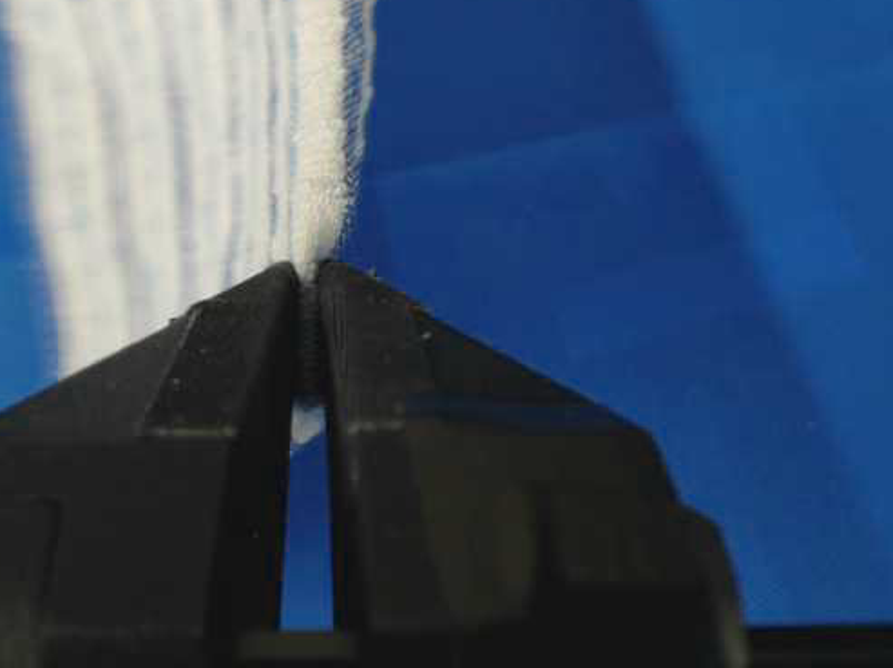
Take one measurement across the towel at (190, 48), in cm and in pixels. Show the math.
Actual size ~ 9.7 cm
Endpoints: (13, 84), (370, 13)
Size in the image = sqrt((370 - 13)**2 + (84 - 13)**2) = 364 px
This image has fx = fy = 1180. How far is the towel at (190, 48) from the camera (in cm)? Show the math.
Distance = focal length * actual size / size in the image = 1180 * 9.7 / 364 = 31.4 cm
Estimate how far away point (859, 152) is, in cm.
28.3
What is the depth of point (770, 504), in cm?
25.4
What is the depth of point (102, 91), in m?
0.31
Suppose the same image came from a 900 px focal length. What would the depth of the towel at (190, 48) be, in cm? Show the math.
Distance = focal length * actual size / size in the image = 900 * 9.7 / 364 = 24.0 cm
